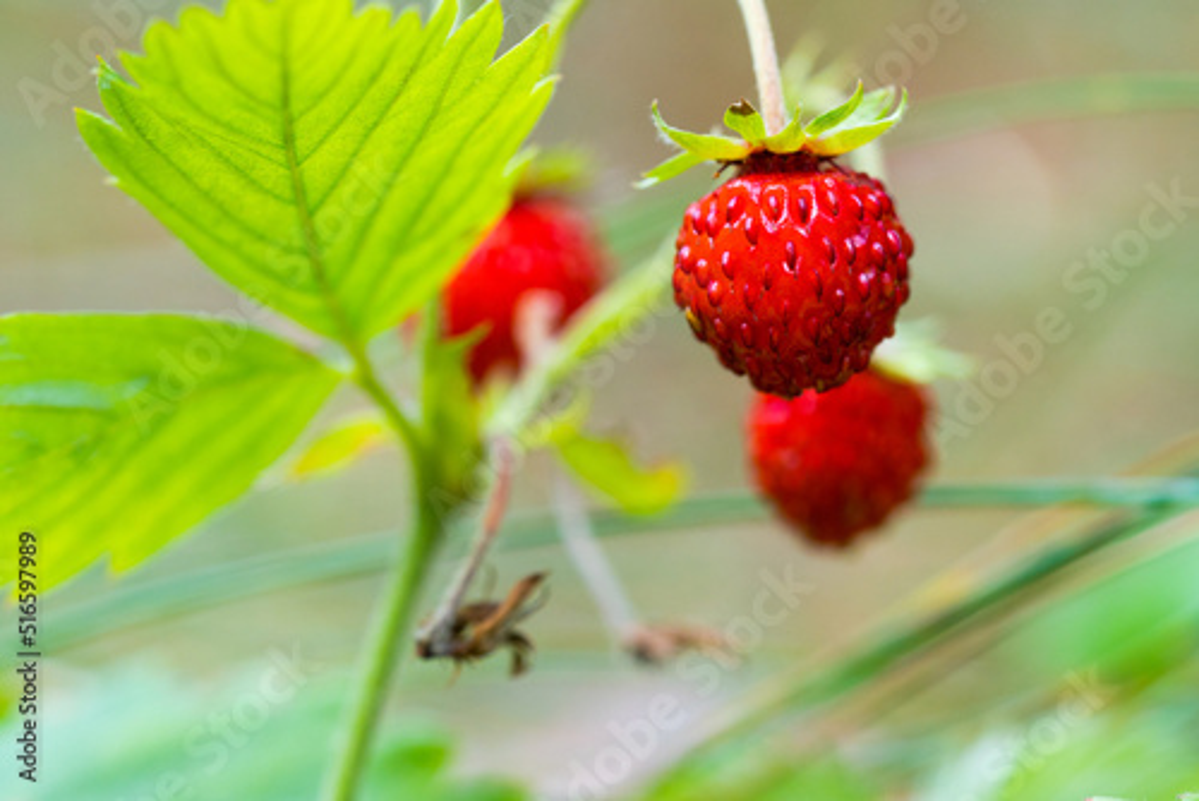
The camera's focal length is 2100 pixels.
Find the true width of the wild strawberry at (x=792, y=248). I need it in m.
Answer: 0.010 m
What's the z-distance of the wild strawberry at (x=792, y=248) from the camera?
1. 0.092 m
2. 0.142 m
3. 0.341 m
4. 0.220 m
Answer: 1. 0.092 m
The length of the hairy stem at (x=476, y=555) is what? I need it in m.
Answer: 0.011 m
